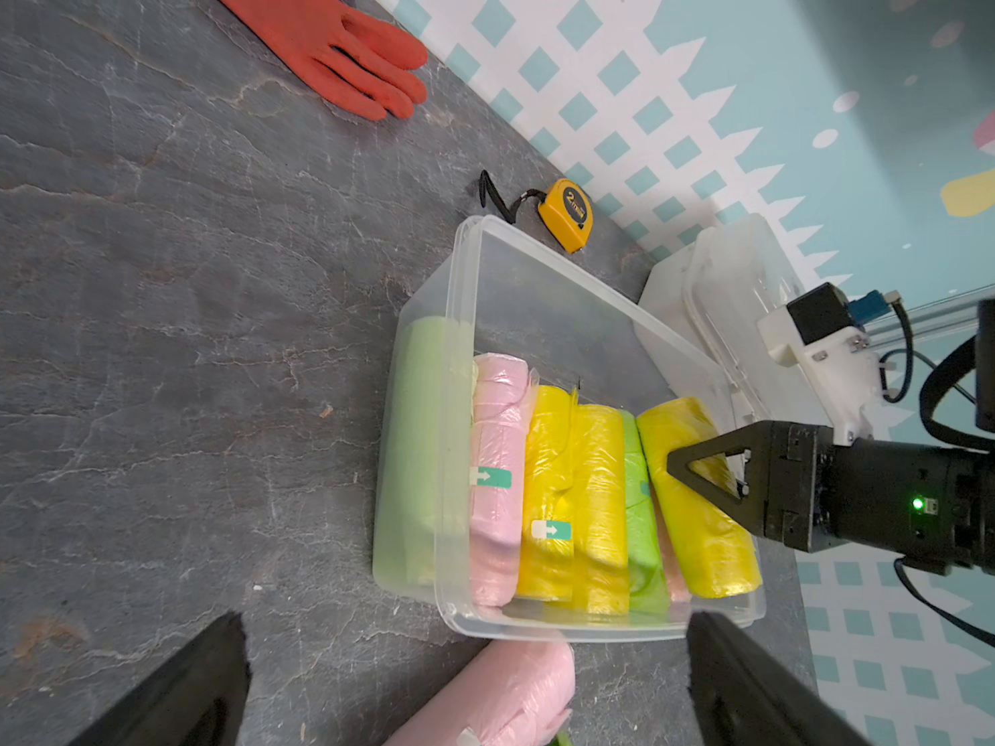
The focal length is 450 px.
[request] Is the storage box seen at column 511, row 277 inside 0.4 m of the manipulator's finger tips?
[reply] Yep.
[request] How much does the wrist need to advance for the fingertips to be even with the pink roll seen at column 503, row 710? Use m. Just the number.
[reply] 0.073
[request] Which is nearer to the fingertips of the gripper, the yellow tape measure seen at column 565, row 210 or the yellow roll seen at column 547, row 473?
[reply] yellow roll
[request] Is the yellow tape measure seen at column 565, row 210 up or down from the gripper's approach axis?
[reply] up
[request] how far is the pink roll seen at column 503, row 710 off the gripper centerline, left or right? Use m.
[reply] 0.021 to the right
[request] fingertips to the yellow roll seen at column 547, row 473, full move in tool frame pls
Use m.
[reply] 0.055 to the right / 0.086 down / 0.172 forward
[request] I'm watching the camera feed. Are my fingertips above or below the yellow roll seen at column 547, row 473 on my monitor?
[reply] Below.
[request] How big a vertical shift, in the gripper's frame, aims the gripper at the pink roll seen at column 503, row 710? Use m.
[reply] 0.152 down
